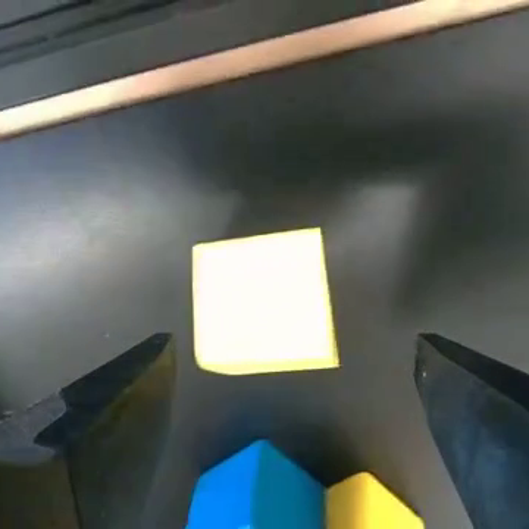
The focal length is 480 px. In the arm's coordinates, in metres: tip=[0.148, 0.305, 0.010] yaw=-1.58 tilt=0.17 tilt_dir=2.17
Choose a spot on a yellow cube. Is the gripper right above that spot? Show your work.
Yellow cube: at (265, 300)
Where the gripper would land: (300, 330)
Offset right in the image ≈ -0.007 m
Offset up in the image ≈ 0.015 m
Image right, in the arm's axes = (cos(yaw), sin(yaw)) = (cos(-1.58), sin(-1.58)) = (-0.009, -1.000)
Image up, in the arm's axes = (-sin(yaw), cos(yaw)) = (1.000, -0.009)
Move = offset right × image right + offset up × image up = -0.007 × (-0.009, -1.000) + 0.015 × (1.000, -0.009) = (0.015, 0.007) m
Goal = tip + move = (0.148, 0.305) + (0.015, 0.007) = (0.163, 0.312) m
Length of the move = √(0.015² + 0.007²) = 0.017 m
Lined up (within 0.02 m)? 0.017 < 0.02, so yes
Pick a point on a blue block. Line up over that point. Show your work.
Blue block: at (257, 487)
Where the gripper would land: (300, 330)
Offset right in the image ≈ -0.010 m
Offset up in the image ≈ -0.044 m
Image right, in the arm's axes = (cos(yaw), sin(yaw)) = (cos(-1.58), sin(-1.58)) = (-0.009, -1.000)
Image up, in the arm's axes = (-sin(yaw), cos(yaw)) = (1.000, -0.009)
Move = offset right × image right + offset up × image up = -0.010 × (-0.009, -1.000) + (-0.044) × (1.000, -0.009) = (-0.044, 0.010) m
Goal = tip + move = (0.148, 0.305) + (-0.044, 0.010) = (0.104, 0.315) m
Length of the move = √((-0.044)² + 0.010²) = 0.045 m
Lined up to begin with (within 0.02 m)? 0.045 ≥ 0.02, so no
